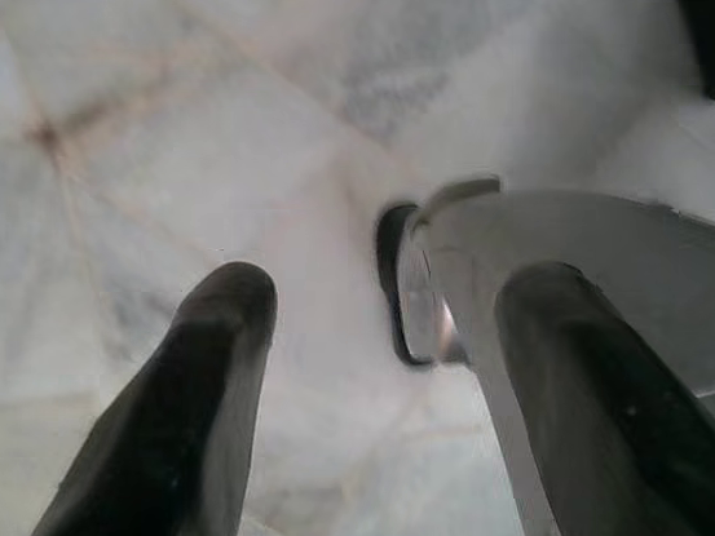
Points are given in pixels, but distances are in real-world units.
Next, the distance between the spot at x=334, y=344 and the spot at x=384, y=48. 35.4cm.
distance from camera to the spot at x=392, y=137? 61.4cm.
Of the spot at x=16, y=12 and the spot at x=556, y=327, which is a longer way from the camera? The spot at x=16, y=12.
What is the direct line distance between the spot at x=310, y=149 and the spot at x=556, y=327? 56.1cm.
How far apart, point to point, are the spot at x=392, y=137 and the spot at x=379, y=527? 48.1cm.
Could you check if the spot at x=334, y=344 is closer to the camera than 90cm? Yes.
Checking: how far is the spot at x=379, y=527 from my camera right now? 64.4cm.
From the camera's point of view, is the spot at x=384, y=48 more than 40cm away? Yes.
